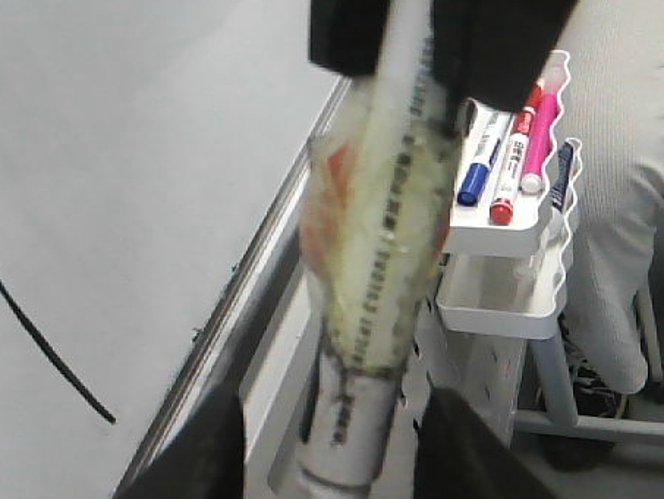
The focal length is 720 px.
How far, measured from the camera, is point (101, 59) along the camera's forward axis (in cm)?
22.5

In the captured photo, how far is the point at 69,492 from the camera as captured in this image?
0.709 feet

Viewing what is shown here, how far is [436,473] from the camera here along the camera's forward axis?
87 millimetres

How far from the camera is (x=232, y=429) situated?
95 mm

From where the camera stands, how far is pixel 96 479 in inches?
8.85

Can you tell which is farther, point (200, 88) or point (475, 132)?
point (475, 132)

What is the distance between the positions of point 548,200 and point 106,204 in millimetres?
324

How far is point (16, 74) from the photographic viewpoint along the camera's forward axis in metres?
0.198

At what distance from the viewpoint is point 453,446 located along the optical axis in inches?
3.71

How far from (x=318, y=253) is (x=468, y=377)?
0.505 meters

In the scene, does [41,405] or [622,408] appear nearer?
[41,405]

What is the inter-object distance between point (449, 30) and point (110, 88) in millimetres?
160

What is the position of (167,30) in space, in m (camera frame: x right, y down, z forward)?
(-0.058, -0.077, 0.254)

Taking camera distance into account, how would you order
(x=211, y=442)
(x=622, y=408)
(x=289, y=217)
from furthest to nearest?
(x=622, y=408) > (x=289, y=217) > (x=211, y=442)

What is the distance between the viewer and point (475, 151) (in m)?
0.528

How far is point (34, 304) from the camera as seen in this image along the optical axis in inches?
8.01

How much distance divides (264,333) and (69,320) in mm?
115

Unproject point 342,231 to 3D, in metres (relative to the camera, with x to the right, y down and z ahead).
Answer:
(0.002, -0.003, 0.109)

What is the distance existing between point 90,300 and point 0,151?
0.171 ft

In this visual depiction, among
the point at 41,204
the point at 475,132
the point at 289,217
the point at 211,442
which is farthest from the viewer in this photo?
the point at 475,132

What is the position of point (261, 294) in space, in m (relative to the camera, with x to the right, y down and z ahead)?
(-0.029, 0.019, 0.302)
